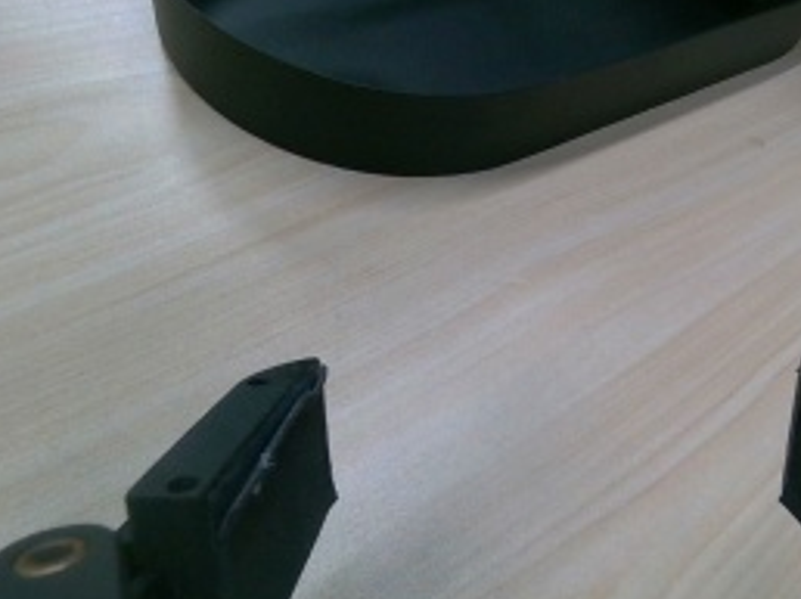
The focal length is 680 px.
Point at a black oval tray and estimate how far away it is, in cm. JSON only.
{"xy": [467, 103], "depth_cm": 18.3}
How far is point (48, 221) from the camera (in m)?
0.166
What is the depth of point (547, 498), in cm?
15.6
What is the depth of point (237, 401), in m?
0.084
